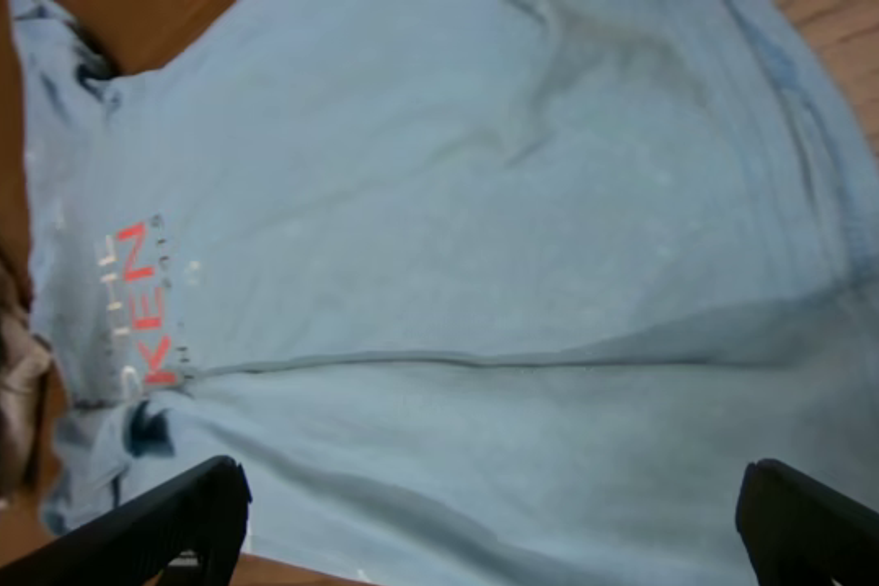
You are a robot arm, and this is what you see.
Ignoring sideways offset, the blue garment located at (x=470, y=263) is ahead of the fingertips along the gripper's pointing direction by 15 centimeters.
